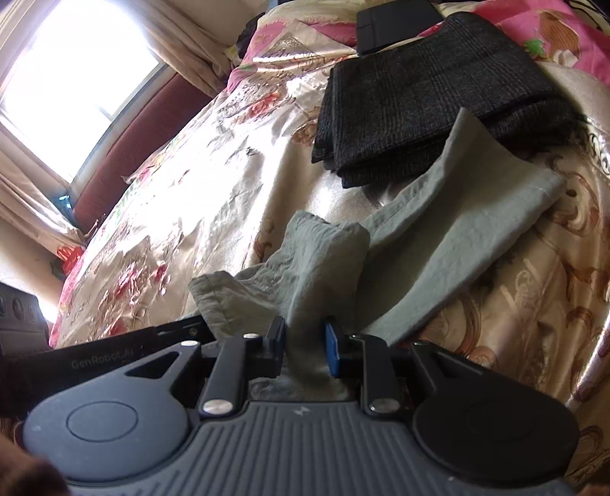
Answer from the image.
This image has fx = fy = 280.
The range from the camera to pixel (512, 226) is 10.2 centimeters.
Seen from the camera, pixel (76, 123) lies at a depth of 170.2 centimeters.
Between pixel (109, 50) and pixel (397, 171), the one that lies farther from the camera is pixel (109, 50).
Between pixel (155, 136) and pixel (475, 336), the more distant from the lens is pixel (155, 136).
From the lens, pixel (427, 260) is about 13.4 centimeters away.
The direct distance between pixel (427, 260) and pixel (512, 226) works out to 4.8 centimeters.
